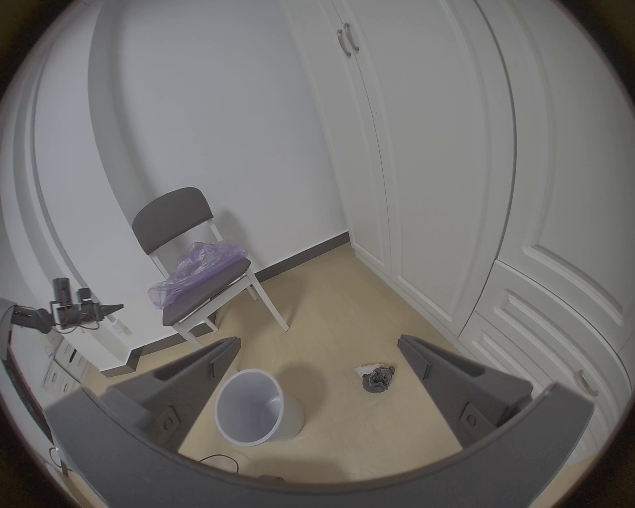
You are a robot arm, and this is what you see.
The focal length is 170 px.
Operator: What's the 3D distance the spot at pixel 299,305 to the spot at pixel 326,343?
Robot: about 299 mm
Operator: How far is the spot at pixel 448,206 to the spot at pixel 450,330?
Robot: about 454 mm
Operator: Camera distance of the spot at pixel 407,369?
Robot: about 514 mm
